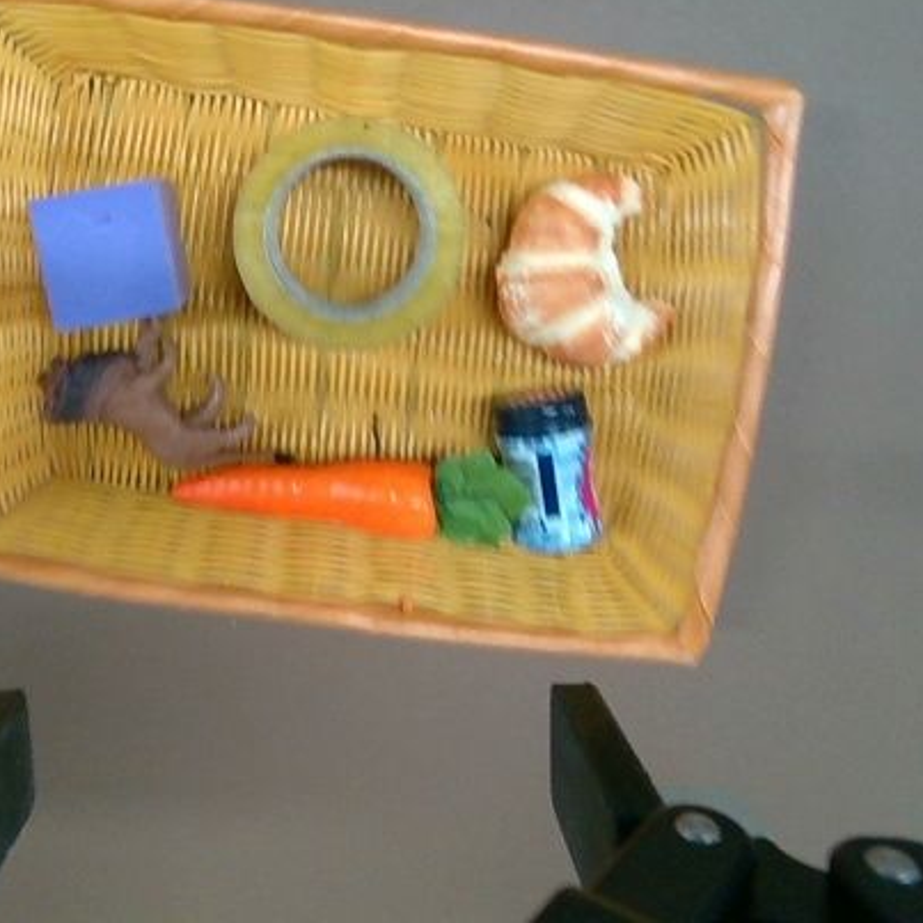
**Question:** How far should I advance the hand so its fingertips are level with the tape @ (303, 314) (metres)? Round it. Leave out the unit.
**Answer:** 0.27

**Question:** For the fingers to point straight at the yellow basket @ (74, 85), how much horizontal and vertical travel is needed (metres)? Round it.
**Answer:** left by 0.13, up by 0.17

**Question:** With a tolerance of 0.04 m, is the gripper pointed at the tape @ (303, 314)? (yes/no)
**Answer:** no

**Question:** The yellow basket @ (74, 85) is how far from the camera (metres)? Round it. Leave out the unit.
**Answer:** 0.45

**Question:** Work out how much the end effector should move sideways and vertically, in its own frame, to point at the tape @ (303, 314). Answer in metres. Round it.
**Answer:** left by 0.01, up by 0.06

